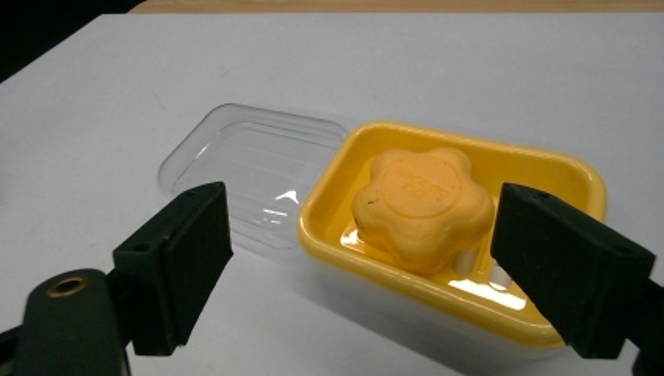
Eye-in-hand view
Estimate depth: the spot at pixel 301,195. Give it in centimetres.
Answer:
23.1
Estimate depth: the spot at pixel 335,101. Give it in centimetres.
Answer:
28.4
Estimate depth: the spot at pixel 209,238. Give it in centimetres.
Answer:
8.3
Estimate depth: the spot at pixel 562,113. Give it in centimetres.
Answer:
22.4
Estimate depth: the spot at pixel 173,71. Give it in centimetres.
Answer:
38.4
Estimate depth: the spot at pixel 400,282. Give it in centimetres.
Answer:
14.3
